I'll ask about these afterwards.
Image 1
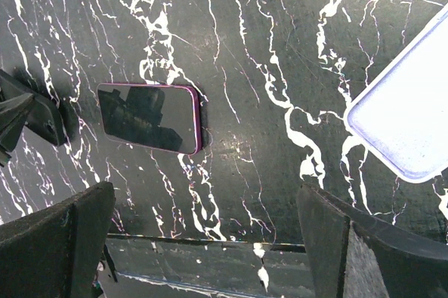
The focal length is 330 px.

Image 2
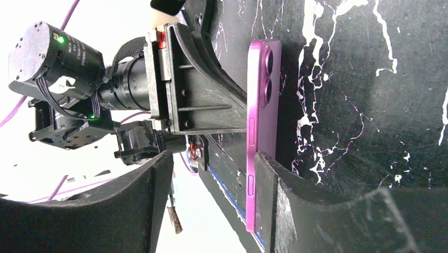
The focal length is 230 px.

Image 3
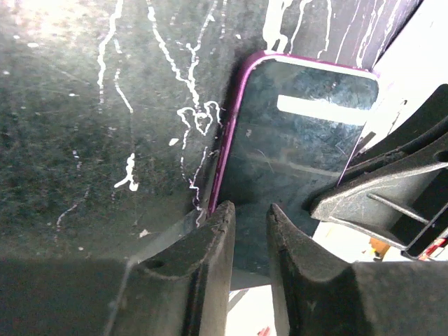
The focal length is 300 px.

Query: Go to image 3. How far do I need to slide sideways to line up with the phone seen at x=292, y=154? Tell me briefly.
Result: Should be 2.1 cm right.
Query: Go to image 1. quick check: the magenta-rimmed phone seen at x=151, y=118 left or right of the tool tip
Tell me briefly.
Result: Left for the magenta-rimmed phone seen at x=151, y=118.
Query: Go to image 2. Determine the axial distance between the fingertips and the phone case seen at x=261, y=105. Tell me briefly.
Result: Around 2.5 cm forward.
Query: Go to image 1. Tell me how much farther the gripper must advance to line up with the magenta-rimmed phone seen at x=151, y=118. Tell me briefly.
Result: Roughly 17.6 cm ahead of the tips.
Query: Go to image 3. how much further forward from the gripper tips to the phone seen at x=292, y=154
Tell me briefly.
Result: About 1.9 cm, forward only.
